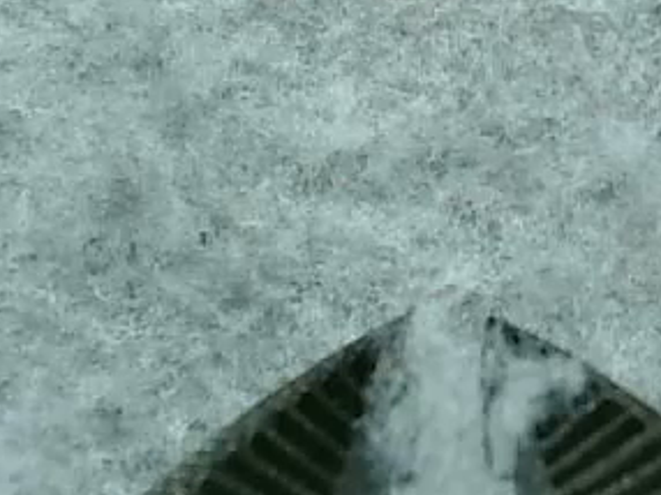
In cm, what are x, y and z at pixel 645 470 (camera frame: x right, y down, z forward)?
(3.2, 2.3, 10.3)

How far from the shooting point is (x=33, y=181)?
6.95 inches

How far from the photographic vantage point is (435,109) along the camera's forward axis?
178 mm

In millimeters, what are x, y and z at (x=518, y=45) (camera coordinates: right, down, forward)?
(33, -36, 181)

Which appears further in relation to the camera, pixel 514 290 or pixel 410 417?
pixel 514 290

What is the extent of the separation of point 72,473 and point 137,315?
2.5cm

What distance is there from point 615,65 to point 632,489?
0.323 ft

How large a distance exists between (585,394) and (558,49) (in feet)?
0.27

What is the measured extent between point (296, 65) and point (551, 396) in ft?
0.28

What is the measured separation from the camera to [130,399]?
0.17 metres

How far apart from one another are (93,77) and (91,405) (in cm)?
5.5

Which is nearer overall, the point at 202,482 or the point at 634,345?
the point at 202,482

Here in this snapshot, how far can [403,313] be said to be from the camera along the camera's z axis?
0.551 ft

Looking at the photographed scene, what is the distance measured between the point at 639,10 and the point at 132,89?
0.295 ft

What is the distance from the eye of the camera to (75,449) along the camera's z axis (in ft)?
0.54

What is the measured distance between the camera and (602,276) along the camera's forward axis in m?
0.17

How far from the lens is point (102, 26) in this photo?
184 mm

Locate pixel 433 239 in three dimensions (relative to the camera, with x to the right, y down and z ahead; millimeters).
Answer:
(17, -1, 171)

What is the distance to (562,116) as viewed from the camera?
0.18 meters

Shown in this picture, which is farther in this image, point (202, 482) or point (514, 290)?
point (514, 290)

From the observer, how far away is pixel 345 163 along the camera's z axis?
6.92 inches
